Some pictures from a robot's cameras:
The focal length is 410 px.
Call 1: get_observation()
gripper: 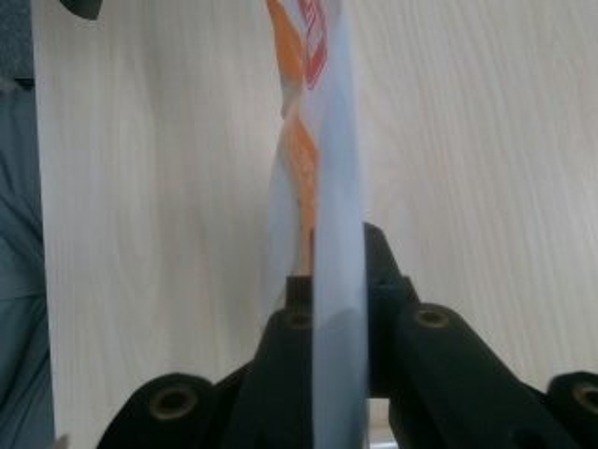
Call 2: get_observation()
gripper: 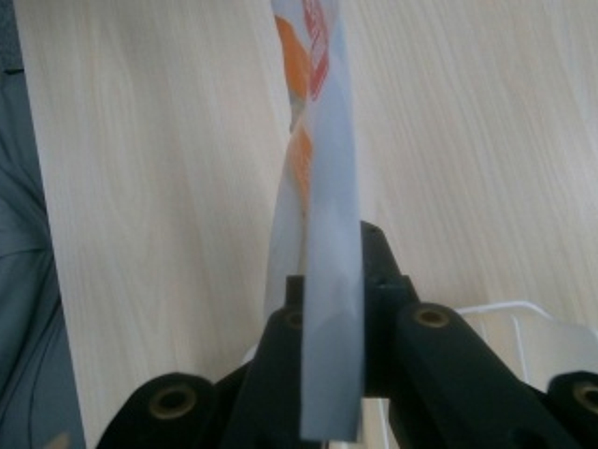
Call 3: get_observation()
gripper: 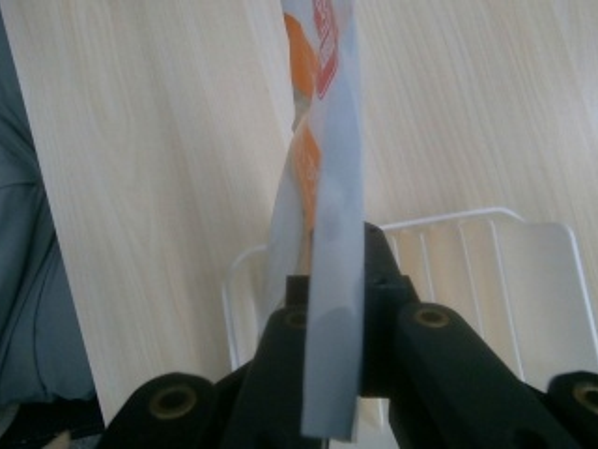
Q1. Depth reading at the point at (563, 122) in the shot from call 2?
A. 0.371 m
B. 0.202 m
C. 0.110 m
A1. A.

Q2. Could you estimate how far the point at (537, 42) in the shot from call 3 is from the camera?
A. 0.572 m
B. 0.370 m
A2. B.

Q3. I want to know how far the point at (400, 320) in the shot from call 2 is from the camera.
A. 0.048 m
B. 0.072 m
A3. B.

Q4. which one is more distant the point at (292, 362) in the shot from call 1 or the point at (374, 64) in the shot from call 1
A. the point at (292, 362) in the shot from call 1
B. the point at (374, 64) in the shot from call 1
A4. B.

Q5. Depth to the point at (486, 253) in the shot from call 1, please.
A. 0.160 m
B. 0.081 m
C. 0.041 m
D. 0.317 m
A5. D.

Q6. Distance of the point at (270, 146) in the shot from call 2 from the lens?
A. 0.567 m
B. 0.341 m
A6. B.

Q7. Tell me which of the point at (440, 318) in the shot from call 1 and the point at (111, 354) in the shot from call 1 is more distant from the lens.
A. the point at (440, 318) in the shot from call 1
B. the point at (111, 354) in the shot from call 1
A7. B.

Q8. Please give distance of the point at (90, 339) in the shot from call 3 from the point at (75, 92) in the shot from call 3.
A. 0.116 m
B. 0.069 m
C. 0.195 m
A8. C.

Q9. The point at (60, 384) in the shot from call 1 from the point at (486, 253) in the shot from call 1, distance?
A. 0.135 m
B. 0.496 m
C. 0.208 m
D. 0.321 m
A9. D.

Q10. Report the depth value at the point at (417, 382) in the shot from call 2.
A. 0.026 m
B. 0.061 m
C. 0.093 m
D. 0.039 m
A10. B.

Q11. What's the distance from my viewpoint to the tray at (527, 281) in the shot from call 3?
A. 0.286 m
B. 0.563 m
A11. A.

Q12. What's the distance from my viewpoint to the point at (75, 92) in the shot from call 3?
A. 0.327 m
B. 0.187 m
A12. A.

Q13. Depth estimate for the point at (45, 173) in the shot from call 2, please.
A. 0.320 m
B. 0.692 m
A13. A.

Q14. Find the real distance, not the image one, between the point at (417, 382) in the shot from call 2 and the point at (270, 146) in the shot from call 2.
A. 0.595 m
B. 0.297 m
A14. B.

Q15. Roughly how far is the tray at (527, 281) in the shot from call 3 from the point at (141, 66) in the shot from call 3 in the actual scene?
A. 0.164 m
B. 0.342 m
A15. B.

